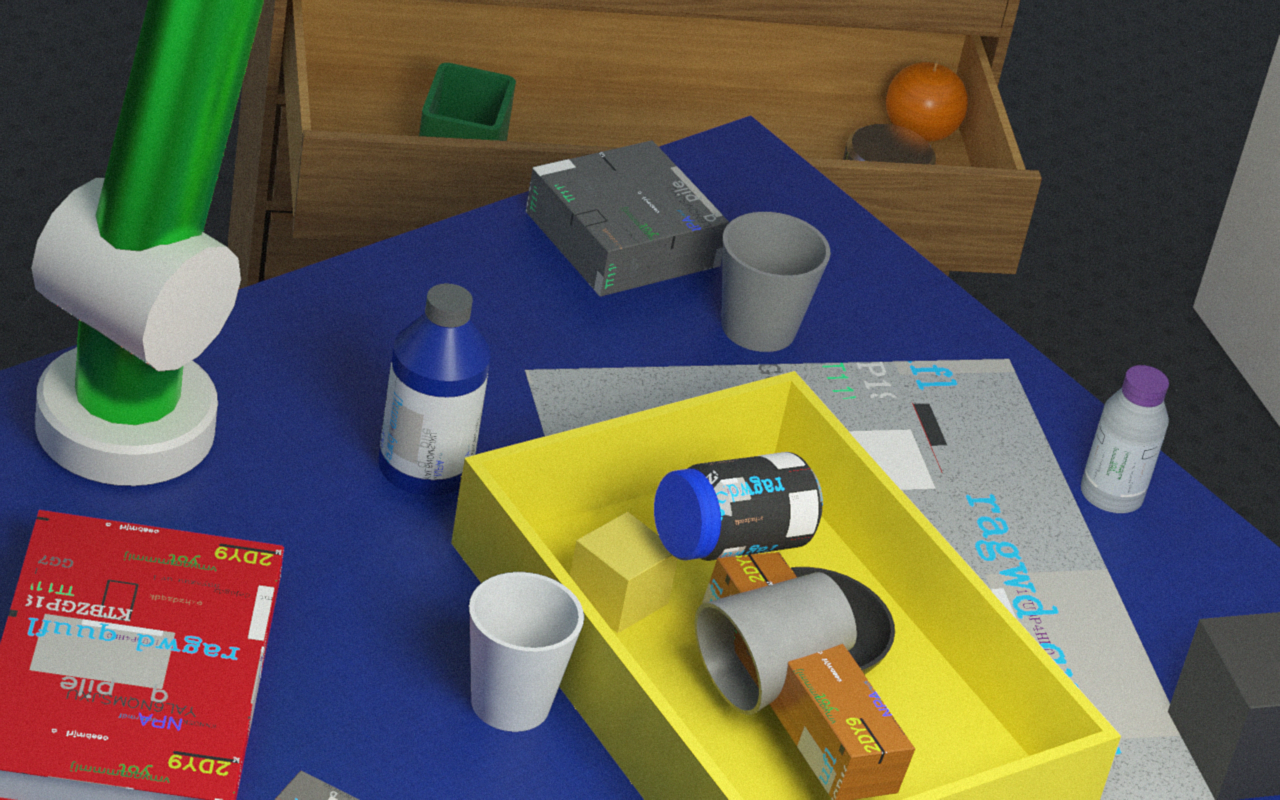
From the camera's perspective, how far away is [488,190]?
3.03 m

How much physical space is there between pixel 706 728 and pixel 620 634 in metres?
0.10

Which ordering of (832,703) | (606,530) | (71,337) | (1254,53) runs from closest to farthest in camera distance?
(832,703) → (606,530) → (71,337) → (1254,53)

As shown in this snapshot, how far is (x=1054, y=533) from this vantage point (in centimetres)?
239.7

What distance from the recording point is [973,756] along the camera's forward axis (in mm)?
2207

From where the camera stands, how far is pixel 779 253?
252.3 cm

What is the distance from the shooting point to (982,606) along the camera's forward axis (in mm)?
2223

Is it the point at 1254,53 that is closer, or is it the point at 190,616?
the point at 190,616

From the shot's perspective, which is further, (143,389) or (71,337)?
(71,337)

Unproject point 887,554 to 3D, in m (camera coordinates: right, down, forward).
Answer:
(0.166, 0.103, 2.307)

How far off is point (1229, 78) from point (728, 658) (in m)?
2.19

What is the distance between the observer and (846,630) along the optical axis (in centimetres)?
216.4

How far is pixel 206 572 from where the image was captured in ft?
7.21

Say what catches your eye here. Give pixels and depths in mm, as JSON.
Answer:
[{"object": "box", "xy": [626, 217], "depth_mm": 2538}, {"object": "cup", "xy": [520, 647], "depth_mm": 2110}]

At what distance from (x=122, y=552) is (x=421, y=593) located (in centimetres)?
19.7

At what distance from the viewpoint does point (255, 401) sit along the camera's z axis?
7.801 ft

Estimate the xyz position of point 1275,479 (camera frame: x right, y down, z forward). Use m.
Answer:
(0.665, 0.083, 3.605)

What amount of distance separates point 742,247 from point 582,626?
45.1 cm
